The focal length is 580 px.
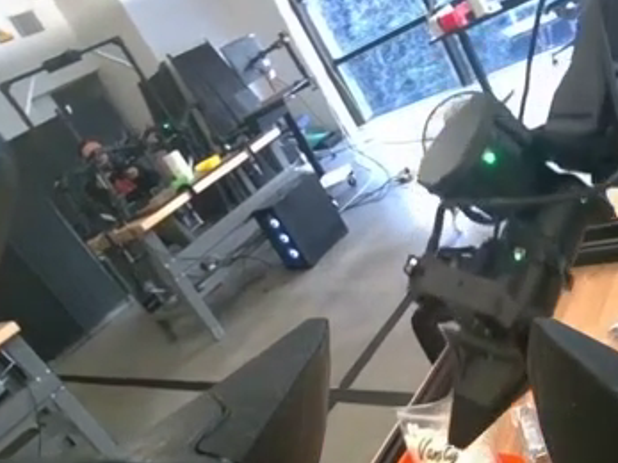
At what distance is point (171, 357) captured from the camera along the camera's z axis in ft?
12.989

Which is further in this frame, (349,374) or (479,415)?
(349,374)

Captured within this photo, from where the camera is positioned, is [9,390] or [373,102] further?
[373,102]

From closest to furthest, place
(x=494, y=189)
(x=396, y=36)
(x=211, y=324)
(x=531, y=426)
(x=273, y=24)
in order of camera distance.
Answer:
(x=494, y=189), (x=531, y=426), (x=211, y=324), (x=396, y=36), (x=273, y=24)

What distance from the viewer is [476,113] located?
0.384 meters

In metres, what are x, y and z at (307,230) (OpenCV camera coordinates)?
(0.001, -0.004, 3.908)

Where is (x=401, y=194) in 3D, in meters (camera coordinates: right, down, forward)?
(0.707, -0.275, 4.318)

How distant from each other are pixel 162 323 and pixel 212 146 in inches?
65.71

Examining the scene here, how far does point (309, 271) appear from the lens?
3954 millimetres

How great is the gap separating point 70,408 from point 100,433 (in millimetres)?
202

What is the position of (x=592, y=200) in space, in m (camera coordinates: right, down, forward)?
(0.209, -0.023, 0.402)

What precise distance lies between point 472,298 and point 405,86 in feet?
15.606

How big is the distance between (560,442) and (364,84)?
5.137m

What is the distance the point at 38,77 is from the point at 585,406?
4.893 metres

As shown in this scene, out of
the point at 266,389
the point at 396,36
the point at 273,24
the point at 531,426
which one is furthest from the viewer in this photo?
the point at 273,24

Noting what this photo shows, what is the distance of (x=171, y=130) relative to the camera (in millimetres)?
3833

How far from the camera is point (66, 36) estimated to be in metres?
4.832

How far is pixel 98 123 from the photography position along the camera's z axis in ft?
14.857

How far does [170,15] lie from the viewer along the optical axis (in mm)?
4813

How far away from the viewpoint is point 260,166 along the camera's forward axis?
4007mm

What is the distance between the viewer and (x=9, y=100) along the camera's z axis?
453.0 centimetres

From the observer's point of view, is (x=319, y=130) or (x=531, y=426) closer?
(x=531, y=426)

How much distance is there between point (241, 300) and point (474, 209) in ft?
12.856
